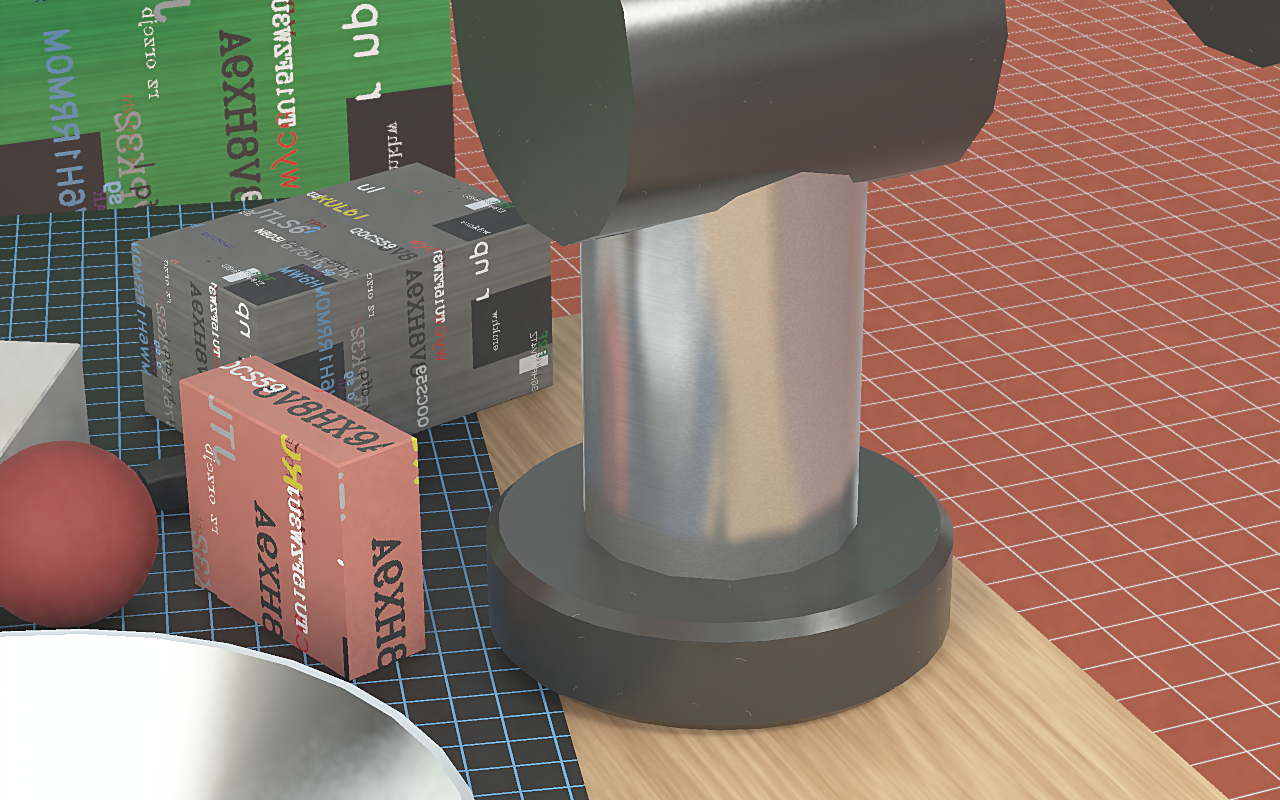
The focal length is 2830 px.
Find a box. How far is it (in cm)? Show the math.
Location: (356, 298)
Opposite edges: (137, 322), (550, 287)
Size in the image = √((550 − 137)² + (322 − 287)²) = 414 px
Real size ≈ 14.6 cm
Distance from the camera = focal length × real size / size in the image = 2830 × 14.6 / 414 = 99.8 cm
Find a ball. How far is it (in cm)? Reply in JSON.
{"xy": [72, 534], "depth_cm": 83.2}
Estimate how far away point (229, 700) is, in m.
0.759
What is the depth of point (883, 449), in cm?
238.4
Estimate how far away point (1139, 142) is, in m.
3.083
